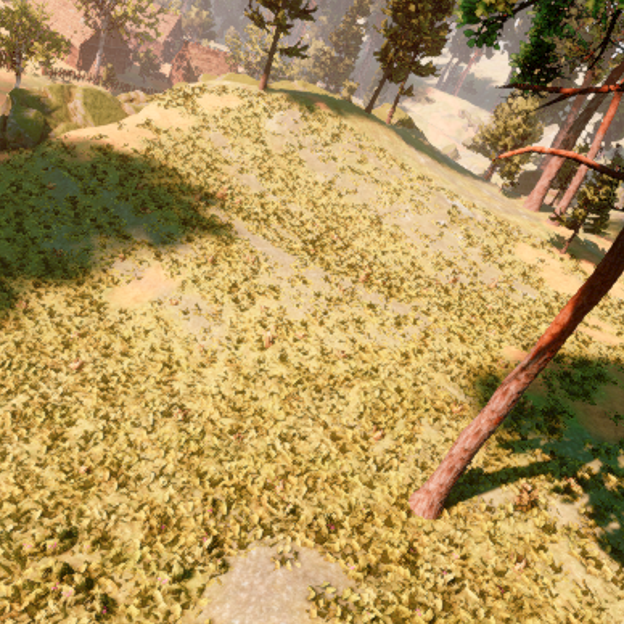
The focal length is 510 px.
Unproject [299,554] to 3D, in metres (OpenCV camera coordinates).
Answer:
(-0.25, 5.81, 12.80)

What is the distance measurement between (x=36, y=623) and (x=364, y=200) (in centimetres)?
2812

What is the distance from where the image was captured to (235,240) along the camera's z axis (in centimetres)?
2512

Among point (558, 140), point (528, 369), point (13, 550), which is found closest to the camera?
point (528, 369)

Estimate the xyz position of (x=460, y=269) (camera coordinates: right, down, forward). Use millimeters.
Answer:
(8787, -2569, 29703)

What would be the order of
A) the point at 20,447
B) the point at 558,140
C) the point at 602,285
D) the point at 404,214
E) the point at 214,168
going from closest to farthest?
the point at 602,285
the point at 20,447
the point at 214,168
the point at 404,214
the point at 558,140

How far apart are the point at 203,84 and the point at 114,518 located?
31152 mm

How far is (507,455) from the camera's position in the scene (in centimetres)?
1646

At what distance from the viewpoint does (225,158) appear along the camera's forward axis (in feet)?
106

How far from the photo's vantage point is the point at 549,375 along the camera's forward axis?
2035cm

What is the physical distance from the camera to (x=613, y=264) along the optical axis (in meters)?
9.44

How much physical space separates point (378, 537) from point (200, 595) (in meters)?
4.63

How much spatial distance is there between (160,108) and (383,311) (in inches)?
855

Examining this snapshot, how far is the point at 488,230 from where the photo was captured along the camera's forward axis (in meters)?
34.4

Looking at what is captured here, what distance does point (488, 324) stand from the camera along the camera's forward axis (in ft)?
76.0

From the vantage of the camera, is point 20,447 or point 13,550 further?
point 20,447

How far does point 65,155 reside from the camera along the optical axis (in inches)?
1018

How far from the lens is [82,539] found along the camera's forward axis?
12790mm

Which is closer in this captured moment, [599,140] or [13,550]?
[13,550]

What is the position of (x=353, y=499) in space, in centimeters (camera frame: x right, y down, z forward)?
(118, 517, 1459)

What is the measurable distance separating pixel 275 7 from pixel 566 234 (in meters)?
27.1

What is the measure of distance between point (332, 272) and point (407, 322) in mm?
5260

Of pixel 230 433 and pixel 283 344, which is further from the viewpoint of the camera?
pixel 283 344
